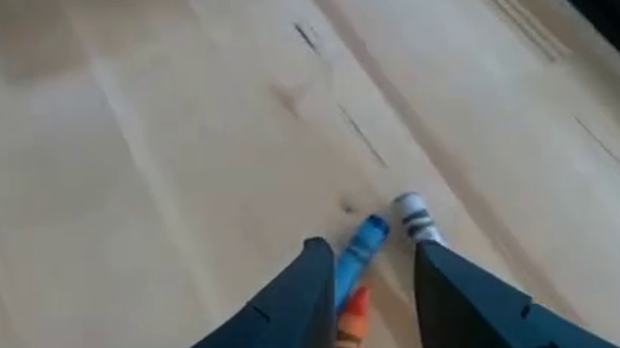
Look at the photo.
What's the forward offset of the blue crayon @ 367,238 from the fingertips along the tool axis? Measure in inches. 1.6 in.
